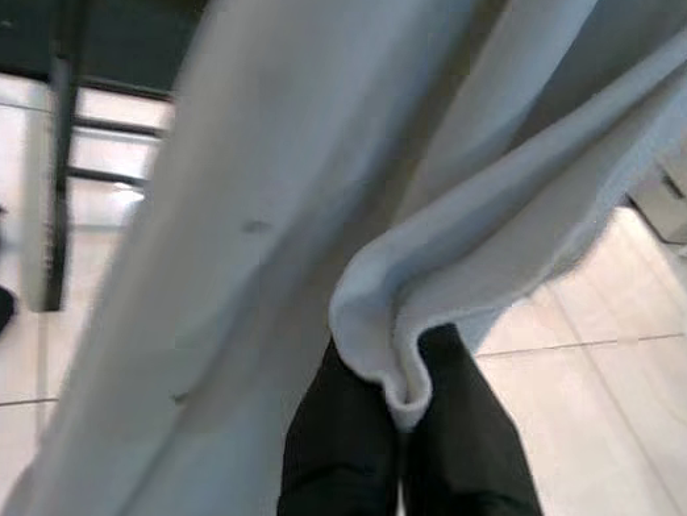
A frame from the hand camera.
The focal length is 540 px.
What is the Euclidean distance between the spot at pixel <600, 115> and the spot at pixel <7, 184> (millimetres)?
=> 903 millimetres.
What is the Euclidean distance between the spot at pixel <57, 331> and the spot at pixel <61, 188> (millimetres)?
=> 191 millimetres.
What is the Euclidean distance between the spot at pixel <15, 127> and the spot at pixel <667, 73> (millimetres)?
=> 974 millimetres.
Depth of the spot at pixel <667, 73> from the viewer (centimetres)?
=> 7.1 centimetres.
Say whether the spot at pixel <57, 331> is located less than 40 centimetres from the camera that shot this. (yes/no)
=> No.
